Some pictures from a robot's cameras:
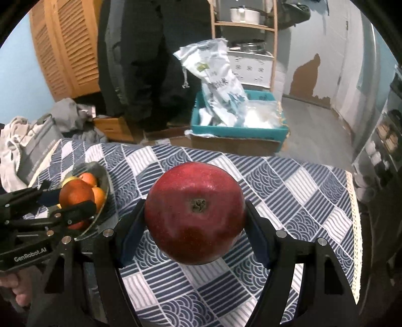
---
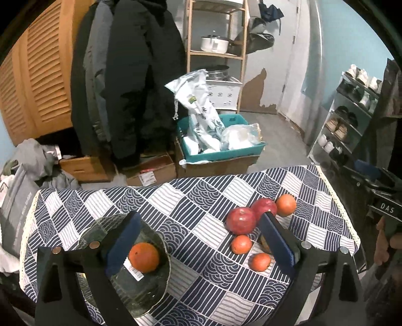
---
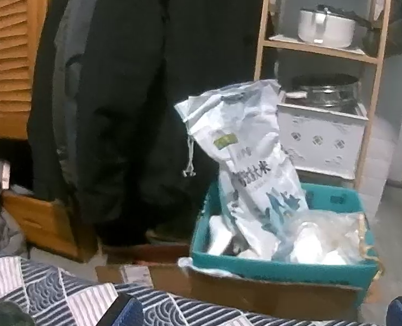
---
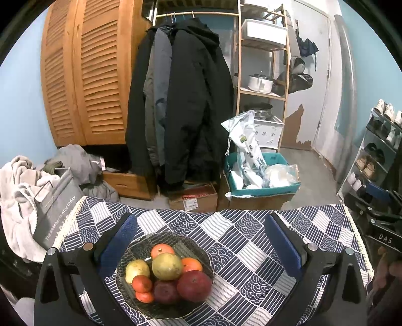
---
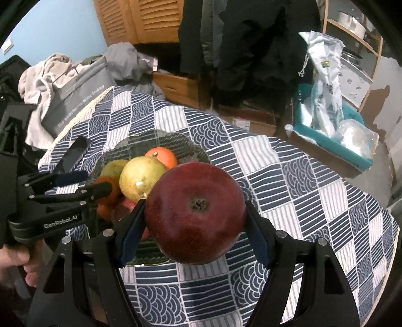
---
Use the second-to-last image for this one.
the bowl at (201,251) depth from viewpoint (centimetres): 34.6
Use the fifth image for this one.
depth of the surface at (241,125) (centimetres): 63.2
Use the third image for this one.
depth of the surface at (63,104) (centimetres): 69.0
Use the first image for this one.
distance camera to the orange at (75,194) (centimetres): 12.4
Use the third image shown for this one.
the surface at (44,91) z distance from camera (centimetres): 71.8
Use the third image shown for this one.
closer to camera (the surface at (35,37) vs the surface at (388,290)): surface at (35,37)
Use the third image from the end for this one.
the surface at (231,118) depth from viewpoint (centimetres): 63.5
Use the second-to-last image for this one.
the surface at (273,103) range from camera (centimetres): 97.5
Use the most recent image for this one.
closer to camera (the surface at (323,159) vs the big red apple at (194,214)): big red apple at (194,214)
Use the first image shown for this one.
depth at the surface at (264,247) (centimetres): 6.5
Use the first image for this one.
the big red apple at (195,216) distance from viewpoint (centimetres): 7.7
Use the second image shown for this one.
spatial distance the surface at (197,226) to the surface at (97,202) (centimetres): 28.8
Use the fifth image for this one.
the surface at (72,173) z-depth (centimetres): 17.3
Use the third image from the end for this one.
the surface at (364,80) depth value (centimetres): 82.0
